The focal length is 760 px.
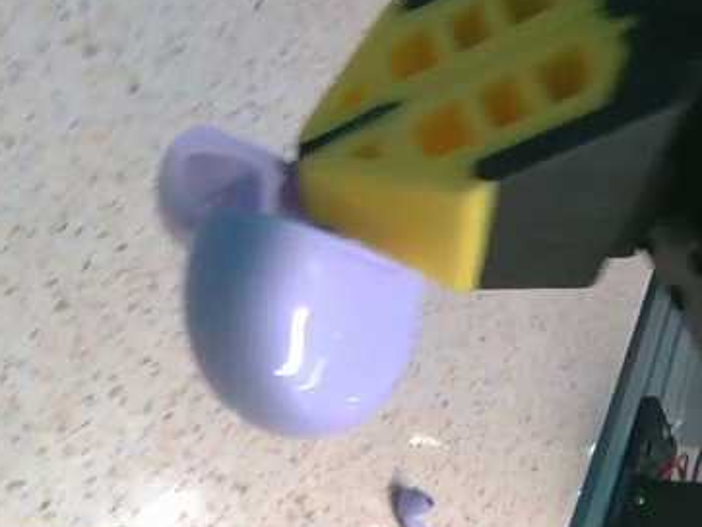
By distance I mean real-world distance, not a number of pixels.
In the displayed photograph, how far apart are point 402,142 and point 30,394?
0.150 m

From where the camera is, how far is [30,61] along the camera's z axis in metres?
0.242

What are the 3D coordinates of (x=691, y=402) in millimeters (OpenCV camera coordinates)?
(317, 129, 666)

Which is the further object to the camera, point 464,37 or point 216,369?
point 464,37

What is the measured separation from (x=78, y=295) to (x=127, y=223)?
2.9 centimetres

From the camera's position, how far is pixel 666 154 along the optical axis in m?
0.133

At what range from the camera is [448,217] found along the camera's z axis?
0.133m

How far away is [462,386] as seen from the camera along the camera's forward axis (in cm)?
39.1

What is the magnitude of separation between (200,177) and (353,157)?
0.091 ft

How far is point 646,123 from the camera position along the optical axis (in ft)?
0.395

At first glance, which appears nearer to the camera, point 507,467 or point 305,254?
point 305,254

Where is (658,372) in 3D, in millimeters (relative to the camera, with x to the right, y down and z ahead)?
(261, 93, 611)

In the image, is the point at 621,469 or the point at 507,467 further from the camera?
the point at 621,469

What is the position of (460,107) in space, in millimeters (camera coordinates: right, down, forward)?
(20, -28, 135)

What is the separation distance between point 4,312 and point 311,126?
0.127 meters

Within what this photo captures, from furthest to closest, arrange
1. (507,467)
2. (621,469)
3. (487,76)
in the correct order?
1. (621,469)
2. (507,467)
3. (487,76)

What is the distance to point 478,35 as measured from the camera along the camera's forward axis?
5.75 inches

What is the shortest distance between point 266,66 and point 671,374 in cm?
48.4

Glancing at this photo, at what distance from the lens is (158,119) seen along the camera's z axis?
273mm

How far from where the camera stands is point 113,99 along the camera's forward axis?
26.1cm

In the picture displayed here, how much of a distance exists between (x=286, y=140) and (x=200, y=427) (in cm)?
12.1

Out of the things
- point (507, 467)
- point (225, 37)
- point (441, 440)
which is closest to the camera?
point (225, 37)

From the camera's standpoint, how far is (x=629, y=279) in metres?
0.584
